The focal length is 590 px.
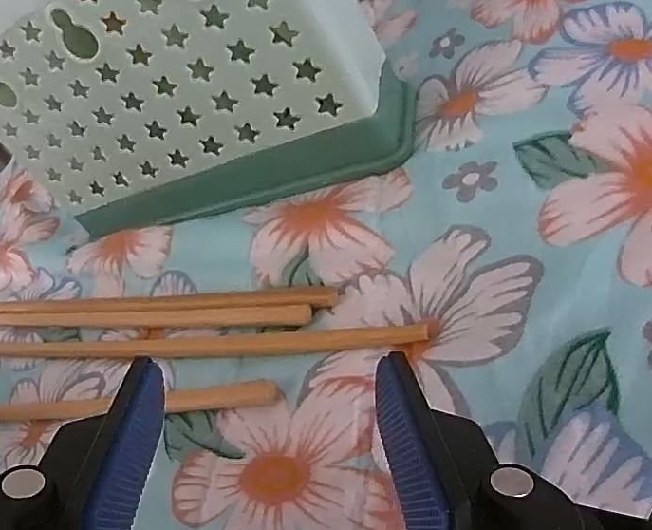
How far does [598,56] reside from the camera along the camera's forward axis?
186 millimetres

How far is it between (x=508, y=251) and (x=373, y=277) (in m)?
0.044

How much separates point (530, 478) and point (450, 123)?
0.157 m

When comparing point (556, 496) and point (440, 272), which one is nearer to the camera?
point (556, 496)

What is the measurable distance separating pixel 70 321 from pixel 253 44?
149mm

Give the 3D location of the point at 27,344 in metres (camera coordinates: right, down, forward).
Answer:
(-0.144, 0.040, 0.255)

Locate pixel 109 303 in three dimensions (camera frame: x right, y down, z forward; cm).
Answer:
(-9.3, 1.7, 24.0)

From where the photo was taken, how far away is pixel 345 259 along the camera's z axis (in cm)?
19.5

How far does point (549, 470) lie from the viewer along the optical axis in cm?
12.0

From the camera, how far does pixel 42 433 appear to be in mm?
213

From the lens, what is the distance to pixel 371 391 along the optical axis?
15.9cm

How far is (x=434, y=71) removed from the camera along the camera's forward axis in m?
0.238

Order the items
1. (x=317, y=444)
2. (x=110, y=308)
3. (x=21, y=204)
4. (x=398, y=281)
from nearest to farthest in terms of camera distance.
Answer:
(x=317, y=444)
(x=398, y=281)
(x=110, y=308)
(x=21, y=204)

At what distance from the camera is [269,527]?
14.5 cm

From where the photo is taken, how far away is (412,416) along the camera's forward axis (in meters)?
0.099

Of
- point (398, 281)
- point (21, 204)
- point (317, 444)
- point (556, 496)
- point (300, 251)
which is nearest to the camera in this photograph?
point (556, 496)

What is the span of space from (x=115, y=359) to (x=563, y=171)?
0.585 feet

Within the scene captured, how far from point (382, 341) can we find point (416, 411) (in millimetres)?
67

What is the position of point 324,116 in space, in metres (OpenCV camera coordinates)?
(0.000, -0.055, 0.212)

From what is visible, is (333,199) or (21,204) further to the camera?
(21,204)

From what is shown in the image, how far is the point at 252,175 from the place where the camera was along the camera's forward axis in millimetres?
237

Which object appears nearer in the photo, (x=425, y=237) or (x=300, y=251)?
(x=425, y=237)

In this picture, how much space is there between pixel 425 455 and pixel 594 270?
3.30 inches
